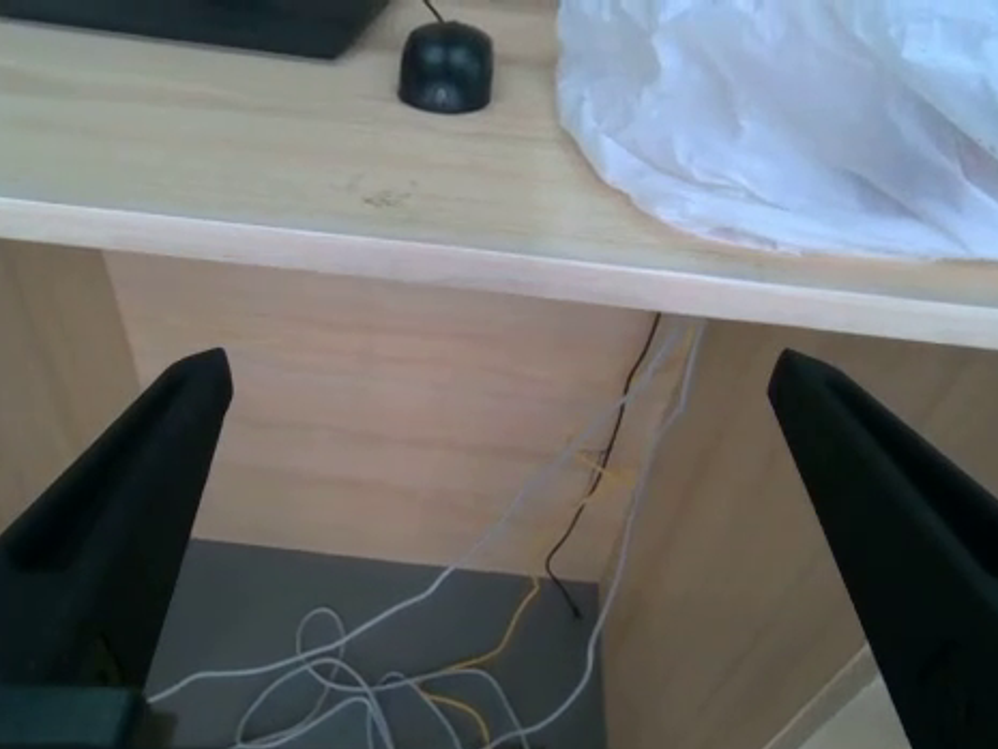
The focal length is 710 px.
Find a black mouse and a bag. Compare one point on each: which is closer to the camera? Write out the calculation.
Black mouse: at (447, 52), depth ≈ 37.9 cm
Bag: at (911, 129), depth ≈ 26.2 cm
Depths: 26.2 < 37.9
Answer: bag
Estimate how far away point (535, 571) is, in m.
1.186
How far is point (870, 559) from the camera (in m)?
0.101
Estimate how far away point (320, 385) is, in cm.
95.3
